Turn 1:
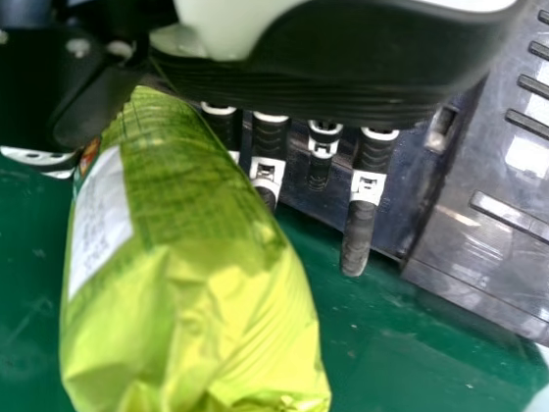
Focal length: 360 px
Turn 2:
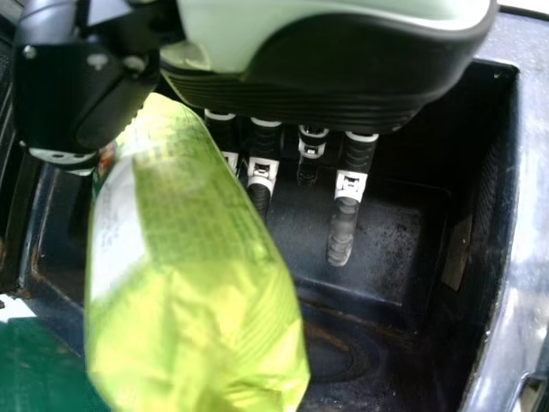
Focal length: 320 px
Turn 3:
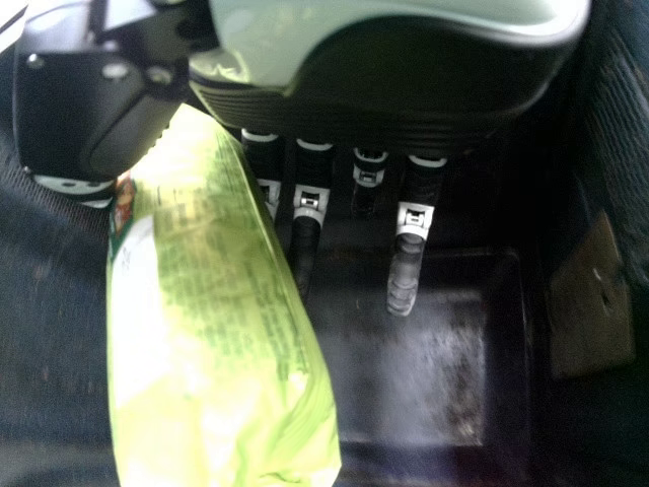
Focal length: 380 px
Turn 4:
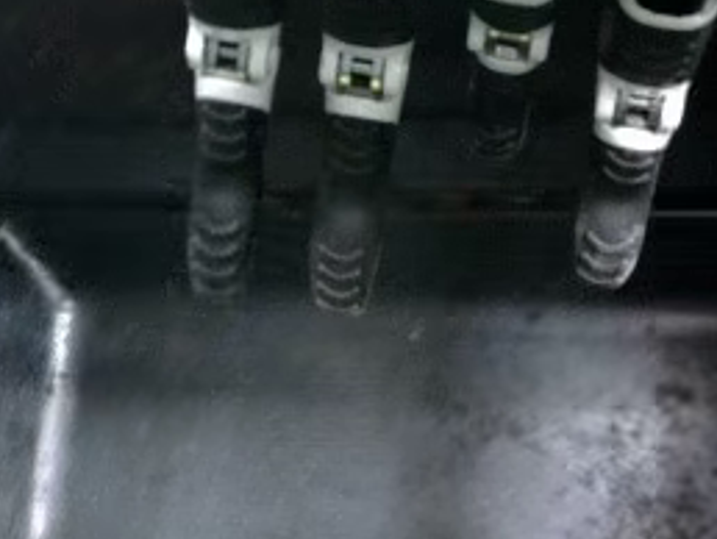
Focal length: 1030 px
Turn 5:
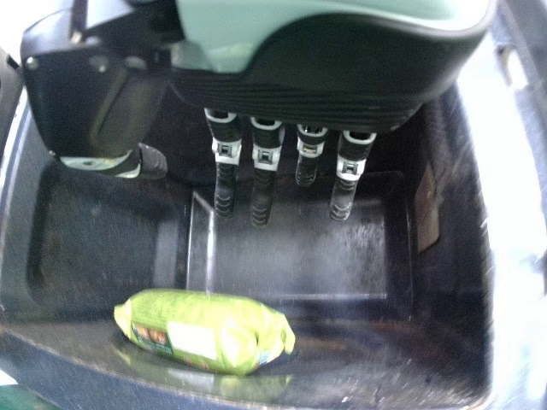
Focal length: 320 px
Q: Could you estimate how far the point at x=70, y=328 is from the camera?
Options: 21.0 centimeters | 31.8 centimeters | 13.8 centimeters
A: 21.0 centimeters
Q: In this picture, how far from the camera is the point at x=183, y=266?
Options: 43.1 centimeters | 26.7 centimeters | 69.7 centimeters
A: 43.1 centimeters
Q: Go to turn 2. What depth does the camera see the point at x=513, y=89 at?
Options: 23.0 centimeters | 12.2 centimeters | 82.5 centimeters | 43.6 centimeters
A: 12.2 centimeters
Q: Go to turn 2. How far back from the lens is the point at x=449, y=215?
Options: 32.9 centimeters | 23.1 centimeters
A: 32.9 centimeters
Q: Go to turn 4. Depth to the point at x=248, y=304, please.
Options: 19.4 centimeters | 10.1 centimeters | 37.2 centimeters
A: 37.2 centimeters
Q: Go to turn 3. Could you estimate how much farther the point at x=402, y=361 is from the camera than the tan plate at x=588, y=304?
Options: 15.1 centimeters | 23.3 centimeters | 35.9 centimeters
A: 15.1 centimeters
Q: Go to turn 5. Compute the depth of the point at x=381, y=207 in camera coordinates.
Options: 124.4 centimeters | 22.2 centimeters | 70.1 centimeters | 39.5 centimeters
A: 39.5 centimeters
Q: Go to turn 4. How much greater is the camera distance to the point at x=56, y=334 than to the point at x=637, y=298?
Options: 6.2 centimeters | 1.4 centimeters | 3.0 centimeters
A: 6.2 centimeters
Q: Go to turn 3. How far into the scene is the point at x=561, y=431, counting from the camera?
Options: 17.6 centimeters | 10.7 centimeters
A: 17.6 centimeters
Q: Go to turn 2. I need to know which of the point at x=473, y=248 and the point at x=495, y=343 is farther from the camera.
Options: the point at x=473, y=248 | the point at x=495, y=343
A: the point at x=473, y=248
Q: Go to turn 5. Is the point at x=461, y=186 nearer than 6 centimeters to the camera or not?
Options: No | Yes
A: No
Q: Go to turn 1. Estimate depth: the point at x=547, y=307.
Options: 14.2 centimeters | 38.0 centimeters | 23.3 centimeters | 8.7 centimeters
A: 14.2 centimeters
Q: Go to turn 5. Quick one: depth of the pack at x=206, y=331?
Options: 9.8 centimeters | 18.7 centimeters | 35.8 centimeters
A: 18.7 centimeters
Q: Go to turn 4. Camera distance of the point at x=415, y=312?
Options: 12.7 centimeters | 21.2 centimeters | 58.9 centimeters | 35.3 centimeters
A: 35.3 centimeters
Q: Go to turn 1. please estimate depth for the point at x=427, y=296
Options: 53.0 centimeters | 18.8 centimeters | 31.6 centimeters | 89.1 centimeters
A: 18.8 centimeters
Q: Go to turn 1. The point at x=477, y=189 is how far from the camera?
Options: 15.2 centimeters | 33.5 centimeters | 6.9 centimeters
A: 15.2 centimeters
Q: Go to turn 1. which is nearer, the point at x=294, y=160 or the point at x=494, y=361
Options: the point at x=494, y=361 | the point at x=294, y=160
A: the point at x=494, y=361
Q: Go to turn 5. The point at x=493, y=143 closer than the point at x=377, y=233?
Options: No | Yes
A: Yes
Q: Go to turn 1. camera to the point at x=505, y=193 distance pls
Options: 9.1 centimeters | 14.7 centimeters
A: 14.7 centimeters
